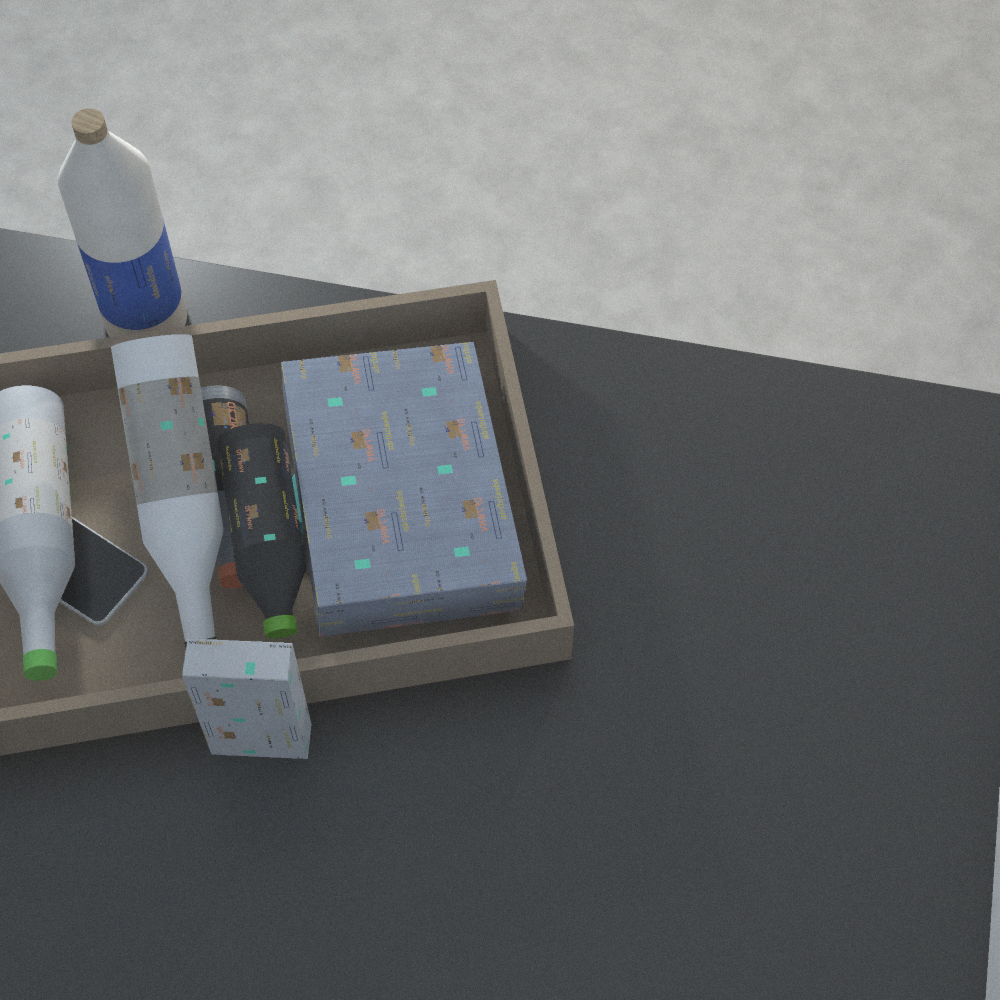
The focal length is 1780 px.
As the crow flies, the box located at (248, 697) to the bottle located at (263, 521) is 0.2m.
Weighing the spot at pixel (186, 249) against the bottle located at (263, 521) for camera distance, the nearer is the bottle located at (263, 521).
In the real scene, the spot at pixel (256, 446) and the spot at pixel (186, 249) are separated by 1.4m, point to point.
The box located at (248, 697) has a depth from the camera of 1.5m.
In camera coordinates, the spot at pixel (20, 288) has a depth of 1.9m.
The scene depth at the spot at pixel (834, 720) is 1.7m.
